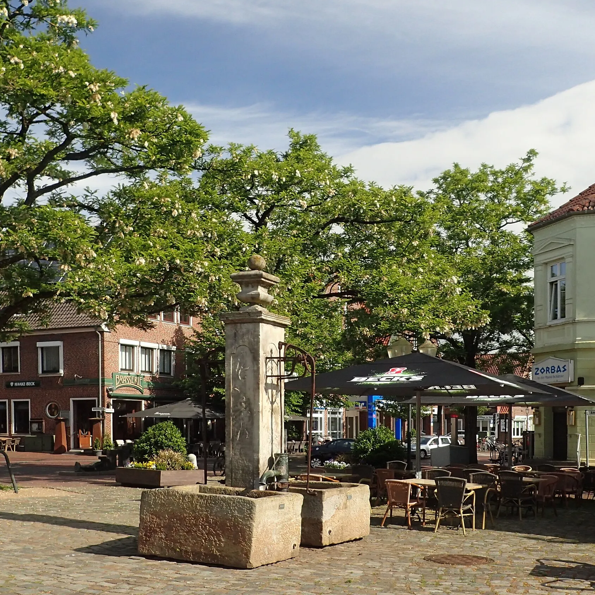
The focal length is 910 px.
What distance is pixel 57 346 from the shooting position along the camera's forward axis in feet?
151

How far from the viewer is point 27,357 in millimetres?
47042

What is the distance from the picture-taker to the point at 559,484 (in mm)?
17721

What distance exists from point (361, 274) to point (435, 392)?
37.7 feet

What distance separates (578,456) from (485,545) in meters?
16.5

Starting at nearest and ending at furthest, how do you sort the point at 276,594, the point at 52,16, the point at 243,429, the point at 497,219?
1. the point at 276,594
2. the point at 243,429
3. the point at 52,16
4. the point at 497,219

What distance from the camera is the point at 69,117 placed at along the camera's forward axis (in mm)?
18823

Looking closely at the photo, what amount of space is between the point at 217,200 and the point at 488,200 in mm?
14543

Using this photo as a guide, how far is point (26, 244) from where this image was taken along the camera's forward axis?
17962 mm

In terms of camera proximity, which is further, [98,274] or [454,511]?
[98,274]

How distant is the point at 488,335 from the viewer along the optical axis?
36.4 metres

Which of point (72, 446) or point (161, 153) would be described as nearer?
point (161, 153)

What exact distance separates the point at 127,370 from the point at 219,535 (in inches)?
1447

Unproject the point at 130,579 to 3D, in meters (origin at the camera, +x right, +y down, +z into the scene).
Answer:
(-1.77, 2.98, 9.68)

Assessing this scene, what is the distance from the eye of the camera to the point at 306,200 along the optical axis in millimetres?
29325

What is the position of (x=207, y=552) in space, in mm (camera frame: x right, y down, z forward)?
(-1036, 2938, 10584)

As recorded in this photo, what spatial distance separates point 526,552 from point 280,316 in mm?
4554

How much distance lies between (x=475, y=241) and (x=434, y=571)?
27413 millimetres

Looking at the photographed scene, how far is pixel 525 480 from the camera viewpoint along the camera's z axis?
1659 centimetres

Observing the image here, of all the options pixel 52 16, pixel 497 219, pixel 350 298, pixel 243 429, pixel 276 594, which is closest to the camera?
pixel 276 594

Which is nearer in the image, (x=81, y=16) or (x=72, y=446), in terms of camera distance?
(x=81, y=16)

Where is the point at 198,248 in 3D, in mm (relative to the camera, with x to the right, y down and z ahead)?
(-2237, -1115, 20717)

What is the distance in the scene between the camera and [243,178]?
93.6ft
